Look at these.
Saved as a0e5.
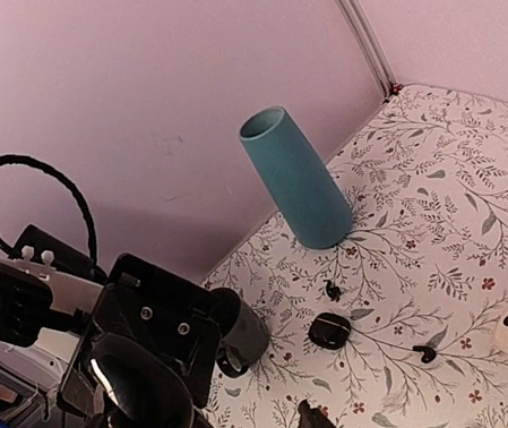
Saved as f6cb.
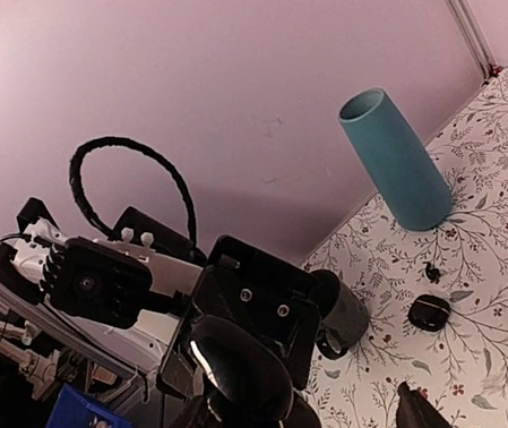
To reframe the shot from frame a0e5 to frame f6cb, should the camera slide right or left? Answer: Left.
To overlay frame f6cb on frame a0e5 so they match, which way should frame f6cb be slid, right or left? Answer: Left.
